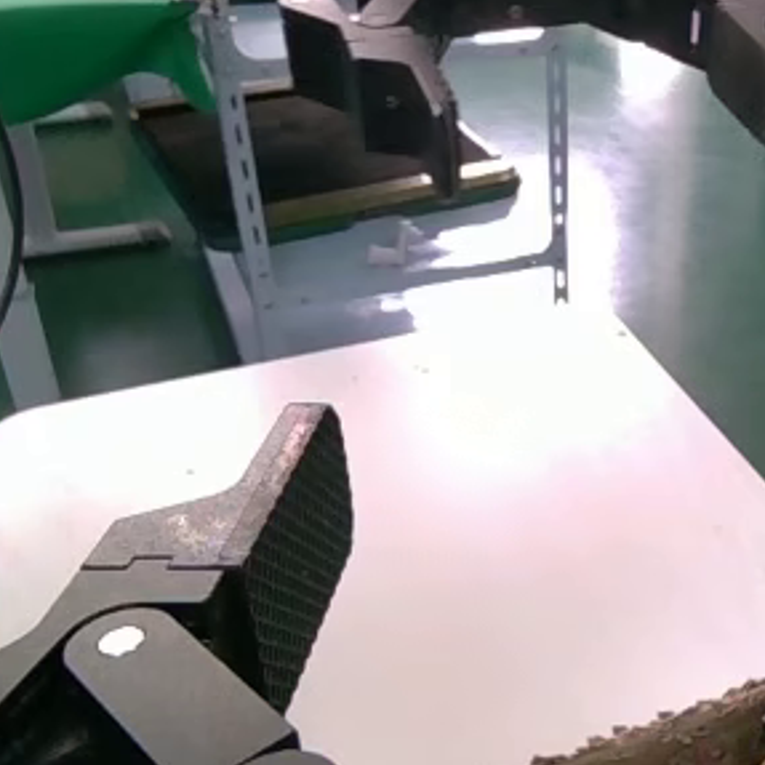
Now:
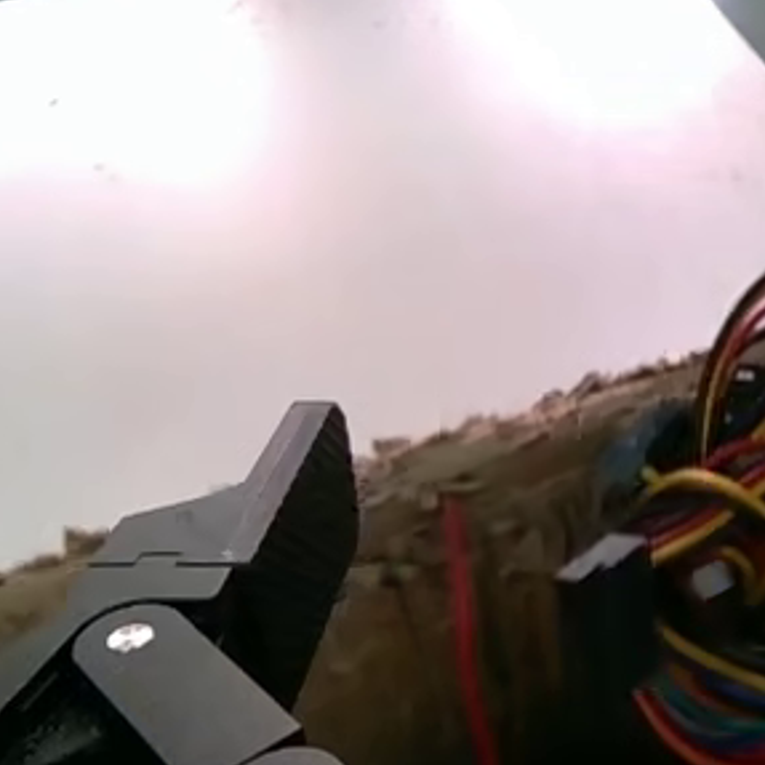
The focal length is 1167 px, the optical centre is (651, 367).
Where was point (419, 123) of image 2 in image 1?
[477, 489]
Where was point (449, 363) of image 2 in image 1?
[524, 674]
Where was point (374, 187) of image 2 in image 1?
[449, 539]
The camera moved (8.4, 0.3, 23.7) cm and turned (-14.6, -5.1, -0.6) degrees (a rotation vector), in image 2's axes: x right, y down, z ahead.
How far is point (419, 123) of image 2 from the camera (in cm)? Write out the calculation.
Match in image 1: (477, 489)
Lens distortion: small
With the camera's turn undone = (477, 489) rotated by (14.6, 5.1, 0.6) degrees = (582, 189)
Disparity in x = 582 - 419 = 163 px
Pixels from centre = 582 - 651 = -69 px
Depth = (focal length · move right - pixels from centre · move ahead) / disparity = (1167 · 8.4 - (-69) · 23.7) / 163 = (9802.8 - (-1635.3)) / 163 = 11438.1 / 163 = 70.2 cm
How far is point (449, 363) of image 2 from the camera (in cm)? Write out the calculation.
Match in image 1: (524, 674)
Lens distortion: small
With the camera's turn undone = (524, 674) rotated by (14.6, 5.1, 0.6) degrees = (630, 368)
Disparity in x = 630 - 449 = 181 px
Pixels from centre = 630 - 651 = -21 px
Depth = (focal length · move right - pixels from centre · move ahead) / disparity = (1167 · 8.4 - (-21) · 23.7) / 181 = (9802.8 - (-497.7)) / 181 = 10300.5 / 181 = 56.9 cm
